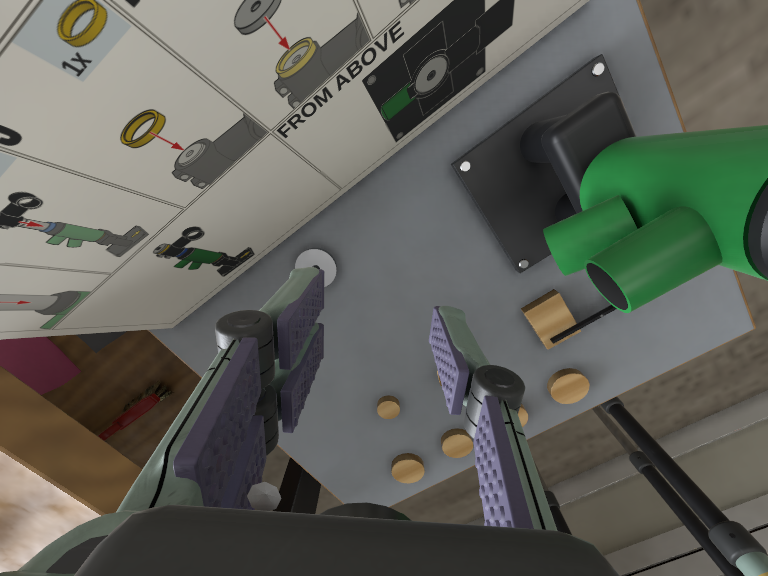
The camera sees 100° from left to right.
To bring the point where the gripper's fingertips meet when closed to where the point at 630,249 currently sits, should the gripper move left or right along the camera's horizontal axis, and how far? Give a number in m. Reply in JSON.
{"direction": "right", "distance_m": 0.093}

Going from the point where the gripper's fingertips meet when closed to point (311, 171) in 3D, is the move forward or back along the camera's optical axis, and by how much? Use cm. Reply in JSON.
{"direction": "forward", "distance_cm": 8.5}

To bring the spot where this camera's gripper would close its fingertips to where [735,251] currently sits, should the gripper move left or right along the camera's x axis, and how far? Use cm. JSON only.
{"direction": "right", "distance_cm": 11.6}

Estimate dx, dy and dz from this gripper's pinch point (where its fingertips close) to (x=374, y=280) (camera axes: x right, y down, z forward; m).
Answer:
(-0.005, -0.027, 0.163)

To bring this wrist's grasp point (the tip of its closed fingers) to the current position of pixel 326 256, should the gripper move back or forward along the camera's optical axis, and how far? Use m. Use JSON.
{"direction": "forward", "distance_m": 0.148}

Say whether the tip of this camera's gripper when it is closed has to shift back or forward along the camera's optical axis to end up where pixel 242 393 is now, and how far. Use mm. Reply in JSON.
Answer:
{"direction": "back", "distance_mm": 58}

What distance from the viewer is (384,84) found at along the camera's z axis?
184mm

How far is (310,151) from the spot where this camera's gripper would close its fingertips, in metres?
0.132

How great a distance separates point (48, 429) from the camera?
236mm

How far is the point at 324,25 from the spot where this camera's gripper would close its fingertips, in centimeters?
13.4

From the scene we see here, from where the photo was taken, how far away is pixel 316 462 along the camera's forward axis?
0.378m

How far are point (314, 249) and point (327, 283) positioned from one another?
3.2cm

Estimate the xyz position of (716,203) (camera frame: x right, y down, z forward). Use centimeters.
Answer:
(10.8, -2.8, 10.6)

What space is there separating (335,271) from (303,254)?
1.21 inches

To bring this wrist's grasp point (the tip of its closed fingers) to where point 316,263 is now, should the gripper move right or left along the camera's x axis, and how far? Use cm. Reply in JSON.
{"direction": "left", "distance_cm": 5.5}

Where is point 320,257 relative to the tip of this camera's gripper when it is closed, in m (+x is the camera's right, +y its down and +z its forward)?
(-0.052, -0.047, 0.148)

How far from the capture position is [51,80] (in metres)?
0.107

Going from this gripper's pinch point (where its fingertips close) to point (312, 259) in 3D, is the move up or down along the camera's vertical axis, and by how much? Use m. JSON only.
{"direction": "up", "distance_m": 0.045}

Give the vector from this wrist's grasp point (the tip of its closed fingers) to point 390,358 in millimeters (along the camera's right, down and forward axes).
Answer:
(10, 50, 194)

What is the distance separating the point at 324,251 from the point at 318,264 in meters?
0.013
